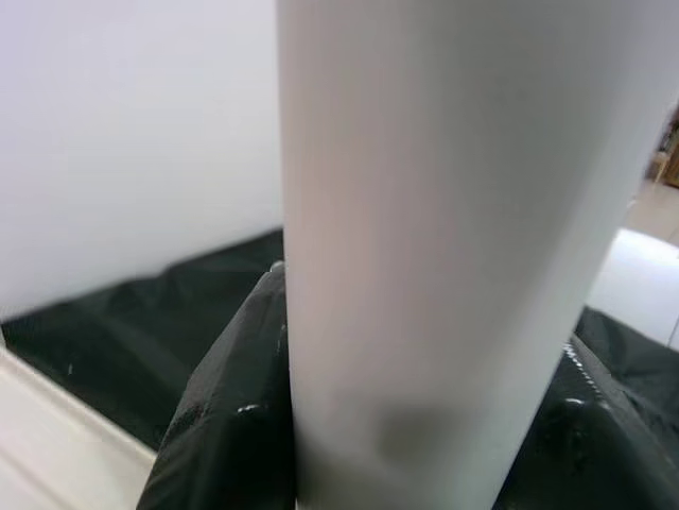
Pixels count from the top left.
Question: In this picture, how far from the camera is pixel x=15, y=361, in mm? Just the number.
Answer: 401

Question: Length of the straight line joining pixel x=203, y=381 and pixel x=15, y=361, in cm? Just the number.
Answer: 46.1

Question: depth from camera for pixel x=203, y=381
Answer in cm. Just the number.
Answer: 6.1

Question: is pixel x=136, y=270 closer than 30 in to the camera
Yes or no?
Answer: yes

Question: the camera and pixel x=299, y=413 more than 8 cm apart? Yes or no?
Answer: no

